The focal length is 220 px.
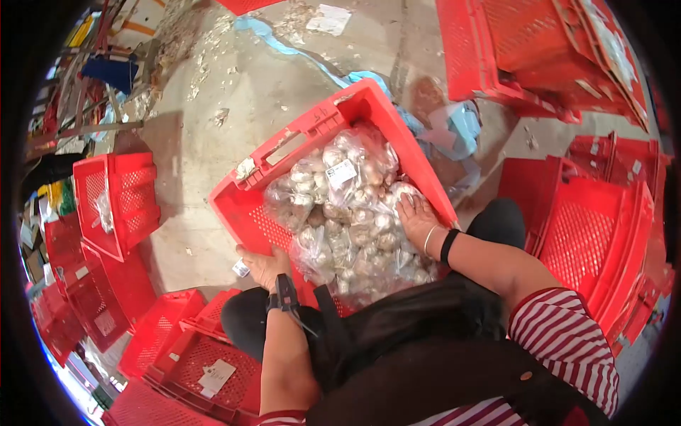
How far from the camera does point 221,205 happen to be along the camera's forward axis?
440 mm

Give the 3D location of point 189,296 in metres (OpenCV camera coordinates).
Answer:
(-0.780, 0.398, 0.799)

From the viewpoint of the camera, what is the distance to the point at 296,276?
551 mm

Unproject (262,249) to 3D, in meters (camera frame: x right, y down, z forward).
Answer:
(-0.205, 0.081, 0.484)

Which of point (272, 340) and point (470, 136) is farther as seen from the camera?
point (470, 136)

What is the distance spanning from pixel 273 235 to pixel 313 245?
114mm

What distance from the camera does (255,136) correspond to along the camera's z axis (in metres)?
0.651

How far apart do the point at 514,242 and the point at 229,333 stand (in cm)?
66.3

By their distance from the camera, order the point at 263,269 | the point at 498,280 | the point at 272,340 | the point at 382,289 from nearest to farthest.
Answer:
the point at 498,280, the point at 272,340, the point at 263,269, the point at 382,289

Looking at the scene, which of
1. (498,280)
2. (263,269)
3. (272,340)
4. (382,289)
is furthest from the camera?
(382,289)

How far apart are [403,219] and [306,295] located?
0.315 meters

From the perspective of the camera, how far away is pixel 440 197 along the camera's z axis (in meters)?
0.406

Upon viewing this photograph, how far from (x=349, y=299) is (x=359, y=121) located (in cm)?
52.1

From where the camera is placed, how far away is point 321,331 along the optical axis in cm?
38.1

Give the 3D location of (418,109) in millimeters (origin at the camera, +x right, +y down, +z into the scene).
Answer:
(231, -348, 635)

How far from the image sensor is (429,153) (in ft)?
2.156

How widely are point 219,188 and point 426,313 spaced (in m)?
0.478

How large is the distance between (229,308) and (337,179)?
373 millimetres

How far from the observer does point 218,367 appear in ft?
1.508

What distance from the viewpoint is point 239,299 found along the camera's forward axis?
407mm

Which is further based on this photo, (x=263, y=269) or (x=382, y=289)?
(x=382, y=289)

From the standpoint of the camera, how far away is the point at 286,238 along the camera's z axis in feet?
2.010
